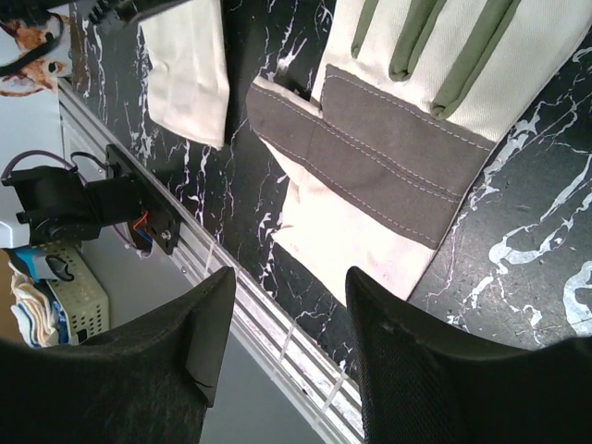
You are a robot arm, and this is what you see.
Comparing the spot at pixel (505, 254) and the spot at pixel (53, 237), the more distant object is the spot at pixel (53, 237).
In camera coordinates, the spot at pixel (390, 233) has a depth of 25.9 centimeters.
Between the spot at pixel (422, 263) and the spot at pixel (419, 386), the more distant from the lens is the spot at pixel (422, 263).
